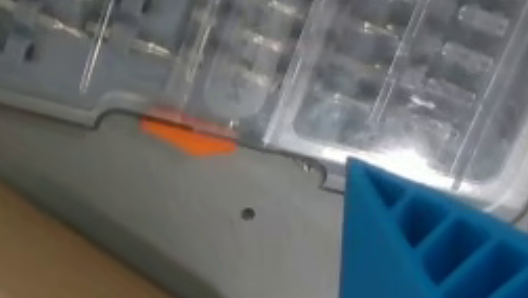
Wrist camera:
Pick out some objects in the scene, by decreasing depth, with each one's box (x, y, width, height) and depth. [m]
metal screwdriver bit: [398, 67, 80, 42], 0.326 m
metal screwdriver bit: [438, 42, 59, 36], 0.323 m
metal screwdriver bit: [457, 4, 54, 34], 0.318 m

